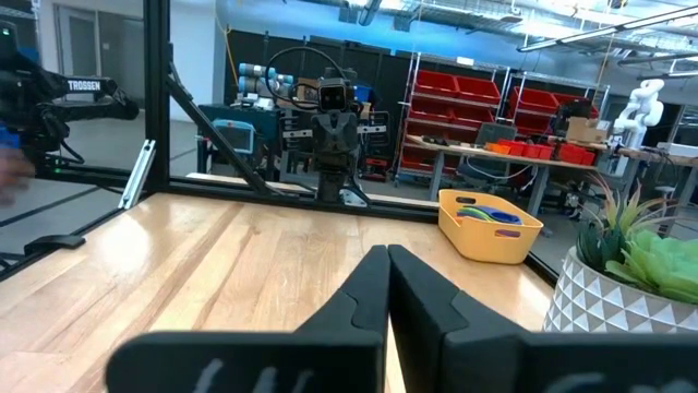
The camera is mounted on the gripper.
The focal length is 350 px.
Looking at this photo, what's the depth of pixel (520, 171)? roughly 363.7 centimetres
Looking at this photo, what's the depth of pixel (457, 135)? roughly 415.6 centimetres
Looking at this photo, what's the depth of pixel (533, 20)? roughly 466.2 centimetres
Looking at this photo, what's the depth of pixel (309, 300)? roughly 43.1 centimetres
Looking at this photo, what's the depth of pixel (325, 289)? roughly 46.1 centimetres
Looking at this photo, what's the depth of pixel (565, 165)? roughly 328.3 centimetres
